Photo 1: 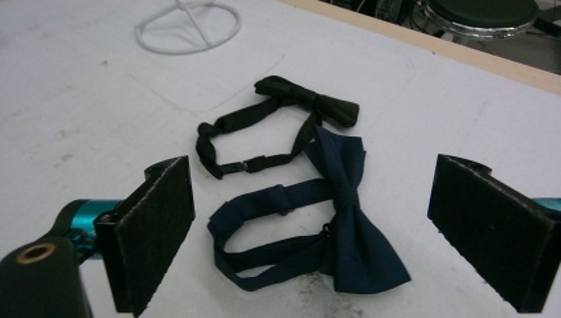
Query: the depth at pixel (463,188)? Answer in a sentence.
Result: That's 3.3 inches.
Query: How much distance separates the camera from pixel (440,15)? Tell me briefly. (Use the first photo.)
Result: About 35.0 inches.
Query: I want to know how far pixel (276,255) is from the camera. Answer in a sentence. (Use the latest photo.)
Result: That's 7.0 inches.
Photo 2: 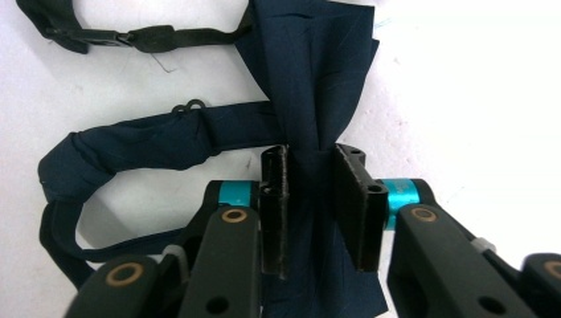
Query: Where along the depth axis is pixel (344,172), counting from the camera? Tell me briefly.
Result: Estimated at 3.3 inches.
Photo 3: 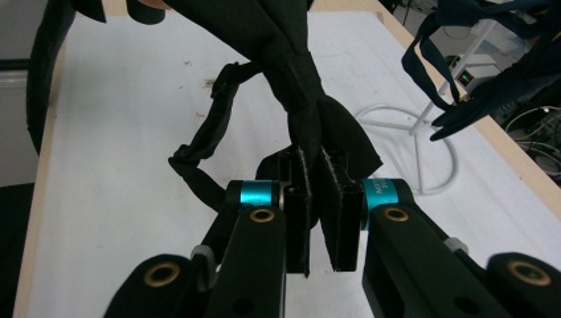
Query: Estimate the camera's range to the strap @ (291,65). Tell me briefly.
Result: About 3.7 inches from the camera.
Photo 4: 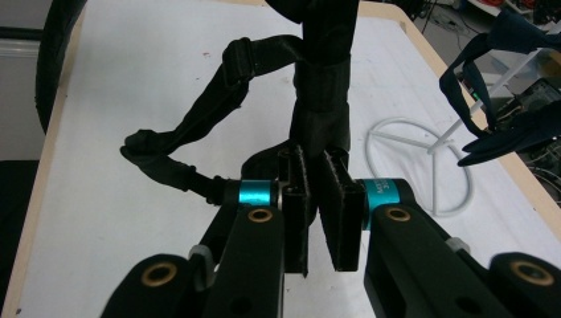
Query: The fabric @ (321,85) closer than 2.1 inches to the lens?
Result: No
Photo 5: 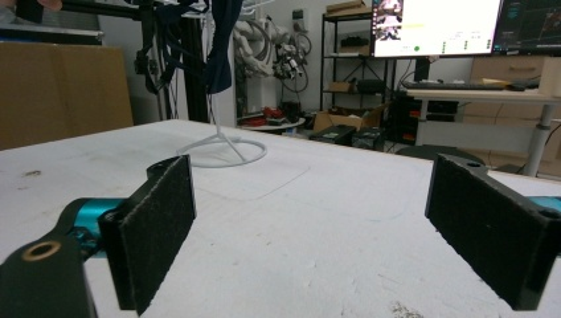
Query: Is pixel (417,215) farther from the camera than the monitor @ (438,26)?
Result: No
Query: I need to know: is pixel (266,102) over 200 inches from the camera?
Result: No
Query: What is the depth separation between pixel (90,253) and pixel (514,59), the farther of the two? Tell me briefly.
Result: 73.1 inches more distance.
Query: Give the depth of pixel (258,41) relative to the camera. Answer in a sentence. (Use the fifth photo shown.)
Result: I'd say 120.0 inches.
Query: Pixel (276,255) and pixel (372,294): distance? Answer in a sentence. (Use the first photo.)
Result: My estimate is 2.4 inches.
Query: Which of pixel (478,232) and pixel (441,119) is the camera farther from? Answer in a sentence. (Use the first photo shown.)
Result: Pixel (441,119) is further away.
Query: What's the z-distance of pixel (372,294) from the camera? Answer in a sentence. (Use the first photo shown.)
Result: I'd say 6.7 inches.
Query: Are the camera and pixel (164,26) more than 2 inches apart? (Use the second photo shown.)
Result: Yes
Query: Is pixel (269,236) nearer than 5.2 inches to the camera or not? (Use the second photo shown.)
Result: Yes
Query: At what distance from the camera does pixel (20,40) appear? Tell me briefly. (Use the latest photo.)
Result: About 64.8 inches.
